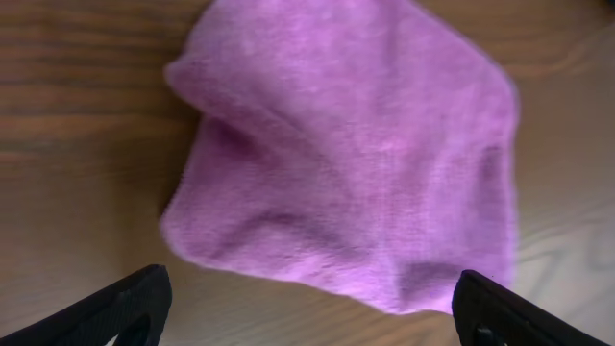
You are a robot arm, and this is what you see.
- Does the cloth @ 344,196 lie on the left-hand or right-hand side of the gripper?
- Right.
- Depth to the cloth @ 344,196, please. Roughly is fine.
- 0.22 m.
